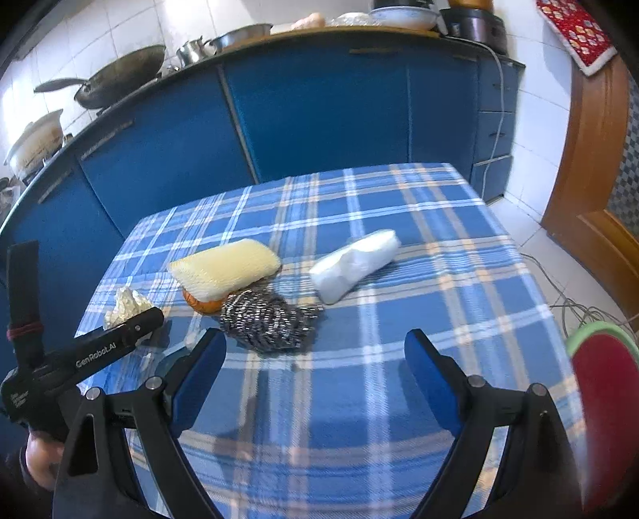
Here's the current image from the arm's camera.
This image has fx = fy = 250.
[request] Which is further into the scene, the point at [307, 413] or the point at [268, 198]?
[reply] the point at [268, 198]
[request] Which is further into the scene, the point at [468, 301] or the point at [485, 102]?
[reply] the point at [485, 102]
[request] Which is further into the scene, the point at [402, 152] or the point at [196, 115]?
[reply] the point at [402, 152]
